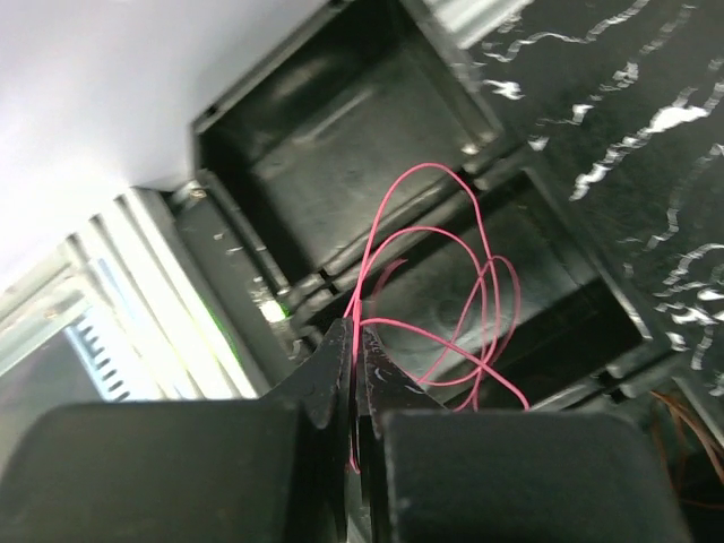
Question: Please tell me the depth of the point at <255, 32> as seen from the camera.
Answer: 10.6in

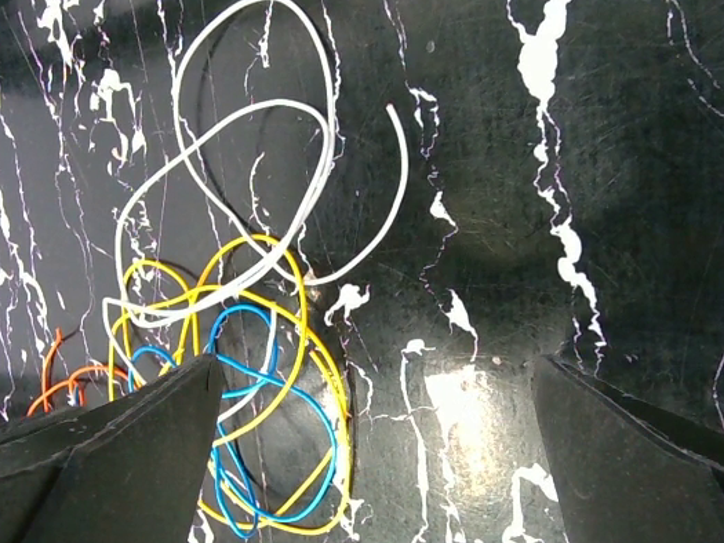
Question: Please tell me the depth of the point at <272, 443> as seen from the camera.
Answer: 8.8in

